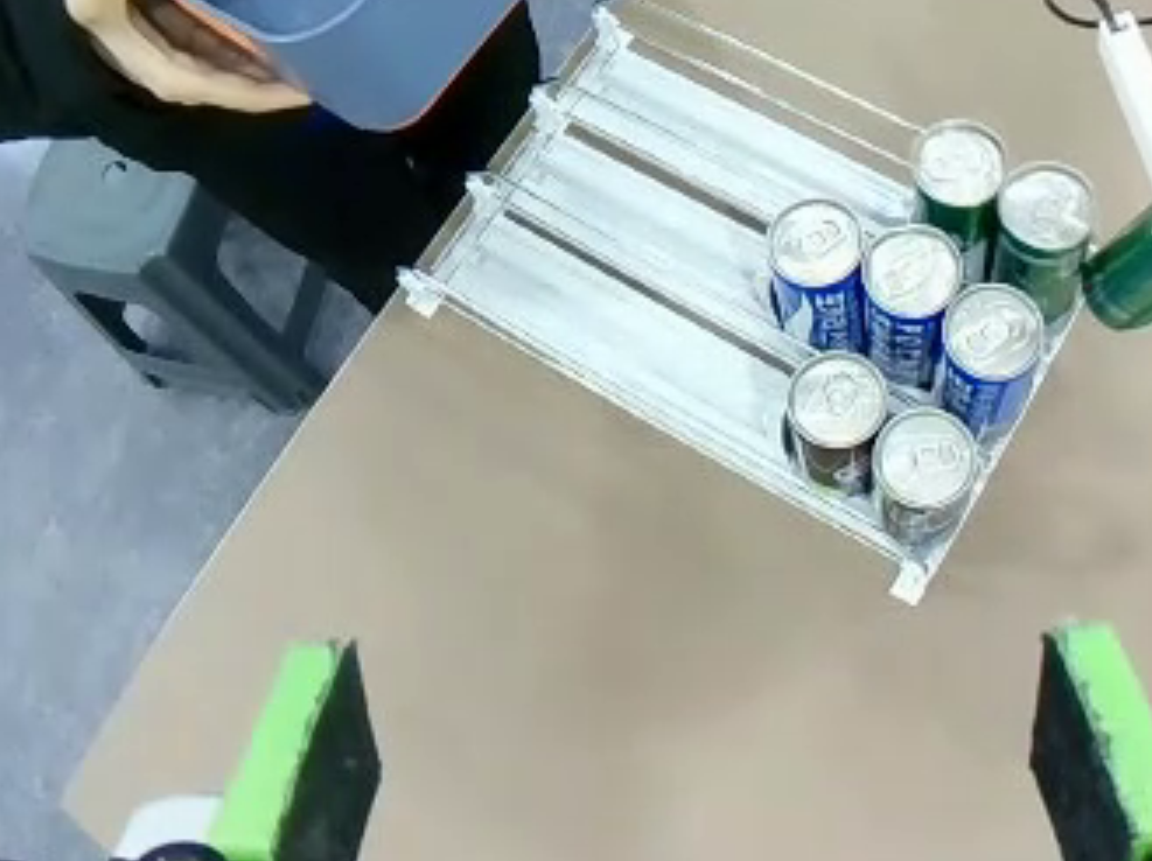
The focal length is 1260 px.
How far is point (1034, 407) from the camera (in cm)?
74.3
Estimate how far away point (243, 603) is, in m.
0.749
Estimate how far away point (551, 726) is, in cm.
70.2
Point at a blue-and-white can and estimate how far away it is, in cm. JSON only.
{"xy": [992, 334], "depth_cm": 61.6}
